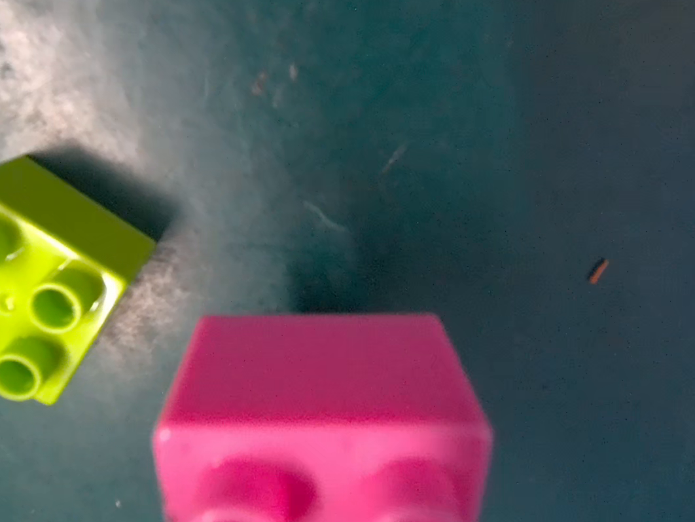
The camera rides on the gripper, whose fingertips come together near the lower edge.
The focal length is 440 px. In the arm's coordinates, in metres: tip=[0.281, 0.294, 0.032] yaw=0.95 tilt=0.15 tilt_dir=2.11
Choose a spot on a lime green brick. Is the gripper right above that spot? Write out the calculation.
Lime green brick: at (27, 264)
Where the gripper would land: (315, 435)
Error right in the picture ≈ -0.054 m
Error up in the picture ≈ 0.053 m
Picture right, in the arm's axes = (cos(yaw), sin(yaw)) = (cos(0.95), sin(0.95)) = (0.582, 0.813)
Picture up, in the arm's axes = (-sin(yaw), cos(yaw)) = (-0.813, 0.582)
Move = error right × picture right + error up × picture up = -0.054 × (0.582, 0.813) + 0.053 × (-0.813, 0.582) = (-0.075, -0.013) m
Goal = tip + move = (0.281, 0.294) + (-0.075, -0.013) = (0.206, 0.281) m
Distance to move = √((-0.075)² + (-0.013)²) = 0.076 m
Lined up (within 0.02 m)? 0.076 ≥ 0.02, so no
